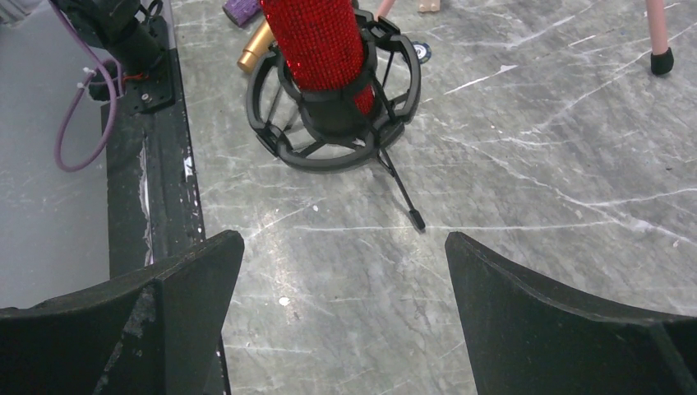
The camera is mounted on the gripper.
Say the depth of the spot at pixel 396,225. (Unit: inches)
15.2 in

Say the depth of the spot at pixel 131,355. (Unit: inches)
3.1 in

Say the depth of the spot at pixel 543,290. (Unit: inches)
3.3 in

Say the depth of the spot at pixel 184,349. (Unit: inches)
4.0 in

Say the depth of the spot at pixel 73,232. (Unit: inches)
17.6 in

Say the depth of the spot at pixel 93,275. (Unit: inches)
16.4 in

